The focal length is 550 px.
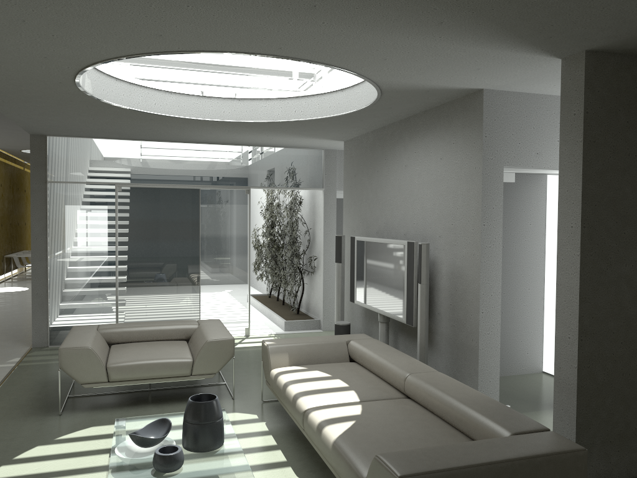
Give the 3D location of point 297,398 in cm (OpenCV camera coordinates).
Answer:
(-15, 112, 388)

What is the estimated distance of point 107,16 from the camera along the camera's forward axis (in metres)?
2.85

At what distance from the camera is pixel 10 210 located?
49.0 ft

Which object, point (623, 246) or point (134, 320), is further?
point (134, 320)

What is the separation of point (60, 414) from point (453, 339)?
11.2 ft

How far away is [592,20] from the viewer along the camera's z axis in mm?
2860

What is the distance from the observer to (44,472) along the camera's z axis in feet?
11.8

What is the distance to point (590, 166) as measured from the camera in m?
3.39

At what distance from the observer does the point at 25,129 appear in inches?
259

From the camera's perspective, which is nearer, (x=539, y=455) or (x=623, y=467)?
(x=539, y=455)

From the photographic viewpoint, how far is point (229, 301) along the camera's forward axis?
7741 millimetres

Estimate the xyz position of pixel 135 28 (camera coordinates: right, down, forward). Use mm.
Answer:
(-1005, -1156, 3028)

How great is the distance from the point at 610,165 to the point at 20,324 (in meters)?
8.39

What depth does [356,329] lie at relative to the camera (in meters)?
6.92

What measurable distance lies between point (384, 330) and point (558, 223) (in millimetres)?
2553

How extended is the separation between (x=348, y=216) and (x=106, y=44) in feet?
14.2

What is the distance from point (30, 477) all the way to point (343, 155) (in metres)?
5.90

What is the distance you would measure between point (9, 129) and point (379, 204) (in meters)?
7.81

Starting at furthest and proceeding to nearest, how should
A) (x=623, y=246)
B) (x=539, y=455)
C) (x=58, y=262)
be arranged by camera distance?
(x=58, y=262) → (x=623, y=246) → (x=539, y=455)

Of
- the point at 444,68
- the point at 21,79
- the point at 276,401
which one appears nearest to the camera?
the point at 444,68

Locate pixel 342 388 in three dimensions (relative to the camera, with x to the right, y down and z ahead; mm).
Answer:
(175, 1091, 4040)

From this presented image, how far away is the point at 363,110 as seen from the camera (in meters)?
5.25

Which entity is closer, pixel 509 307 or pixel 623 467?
pixel 623 467
